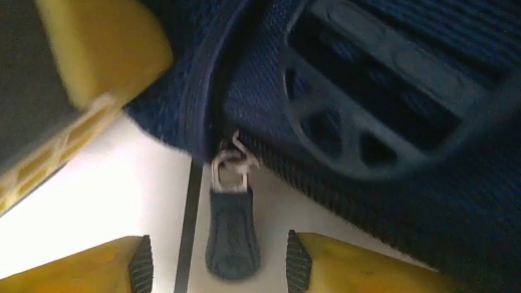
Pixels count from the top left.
- Which direction, up or down in its own view, must the hand go to point right at the bag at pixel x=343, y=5?
A) down
B) up
- B
- Is the plastic buckle less than 10 cm away from the gripper tips or not?
A) Yes
B) No
- A
- Is the bag left or right of the gripper, and by how much?
- Right by 1.7 cm.
